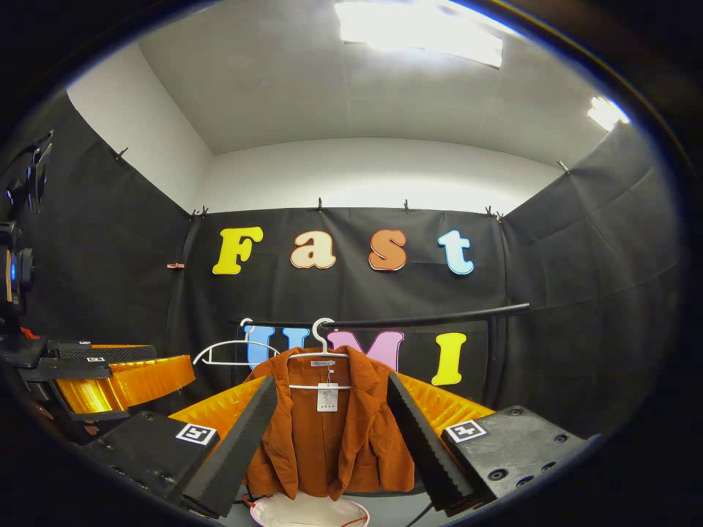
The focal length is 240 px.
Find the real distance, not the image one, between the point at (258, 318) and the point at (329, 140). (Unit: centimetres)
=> 222.2 cm.
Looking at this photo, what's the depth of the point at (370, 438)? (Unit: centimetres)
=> 40.1 cm.
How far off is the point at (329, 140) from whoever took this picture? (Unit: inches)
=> 88.0 in.
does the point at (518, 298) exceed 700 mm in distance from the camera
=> Yes.
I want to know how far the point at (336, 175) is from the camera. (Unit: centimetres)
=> 194.4 cm.
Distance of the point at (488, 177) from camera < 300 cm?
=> Yes.
